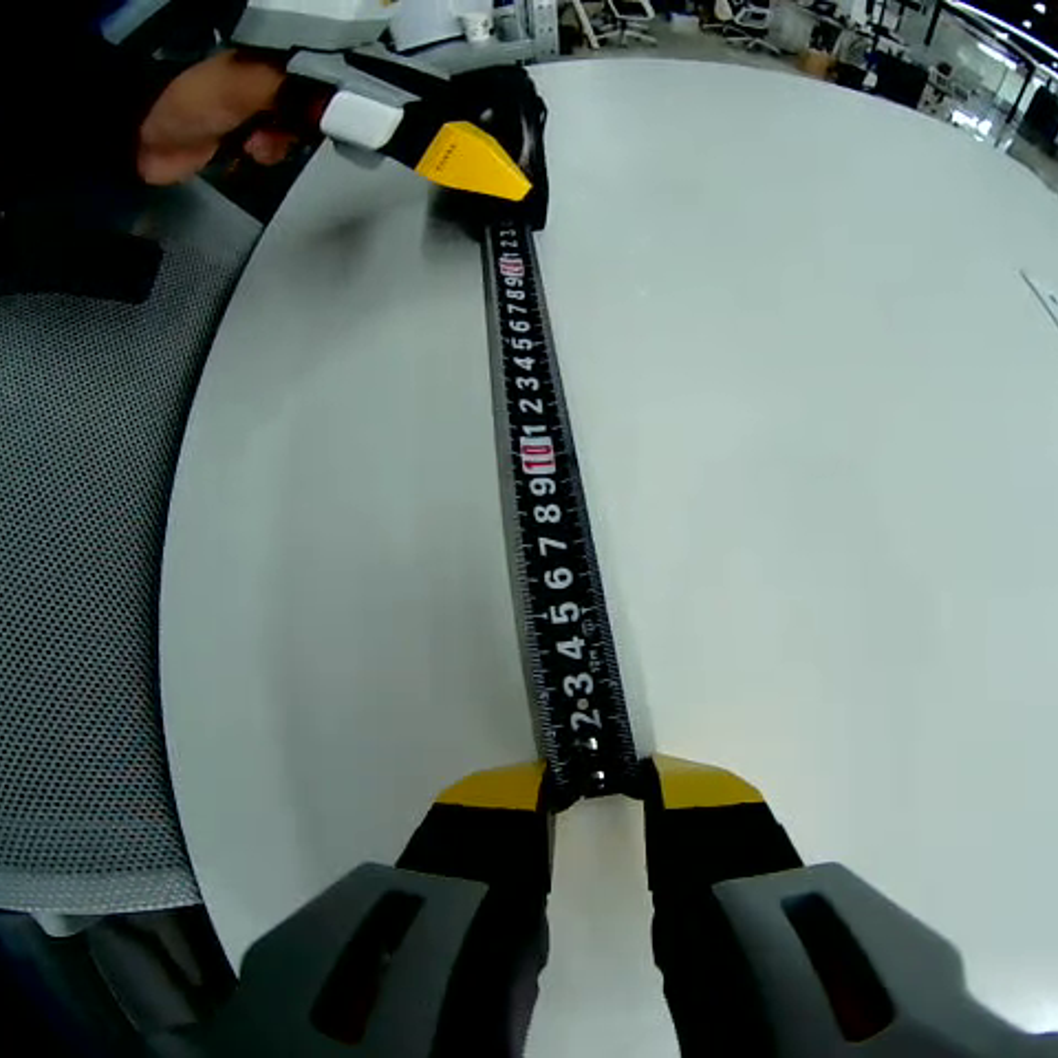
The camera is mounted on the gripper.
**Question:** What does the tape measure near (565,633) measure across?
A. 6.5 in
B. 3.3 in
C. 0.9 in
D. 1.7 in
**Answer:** C. 0.9 in

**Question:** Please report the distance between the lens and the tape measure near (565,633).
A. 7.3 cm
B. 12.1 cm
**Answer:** B. 12.1 cm

